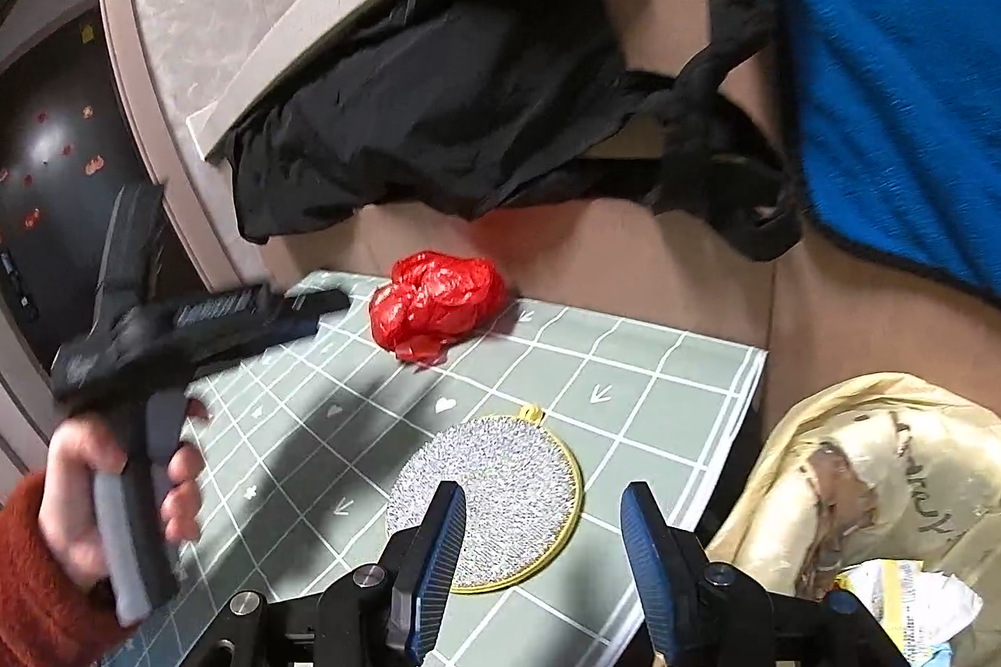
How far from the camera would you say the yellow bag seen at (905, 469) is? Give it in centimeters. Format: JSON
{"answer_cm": 18}
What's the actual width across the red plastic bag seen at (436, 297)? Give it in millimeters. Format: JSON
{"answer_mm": 105}
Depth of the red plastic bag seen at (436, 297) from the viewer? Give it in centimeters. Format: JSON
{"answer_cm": 30}
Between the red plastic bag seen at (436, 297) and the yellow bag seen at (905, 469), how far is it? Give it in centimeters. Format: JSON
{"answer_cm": 33}
